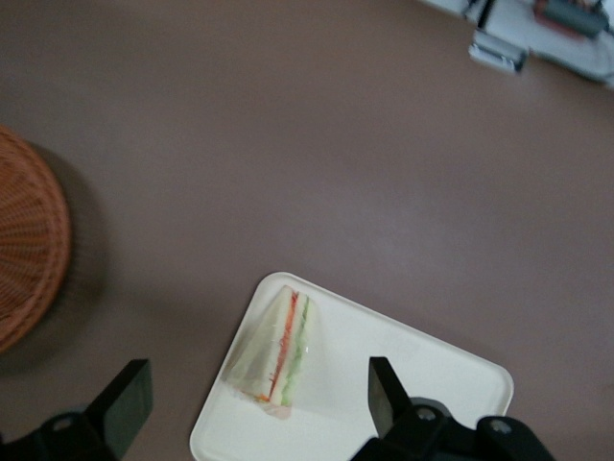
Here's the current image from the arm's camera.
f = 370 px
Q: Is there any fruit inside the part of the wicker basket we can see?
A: No, the visible part of the basket has no fruit in it.
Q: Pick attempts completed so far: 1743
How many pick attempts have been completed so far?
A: 1743 pick attempts have been completed so far.
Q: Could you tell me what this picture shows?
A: It shows a wedge-shaped sandwich on a white tray, with a reddish-brown wicker basket at the left, black gripper fingers at the bottom and part of some mechanical equipment at the top right, all over a plain brownish surface.
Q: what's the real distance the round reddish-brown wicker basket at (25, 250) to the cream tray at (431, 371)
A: 0.531 meters.
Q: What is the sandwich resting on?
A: A white tray
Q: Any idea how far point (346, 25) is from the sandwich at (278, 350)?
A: 0.446 meters.
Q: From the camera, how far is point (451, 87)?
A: 0.520 meters.
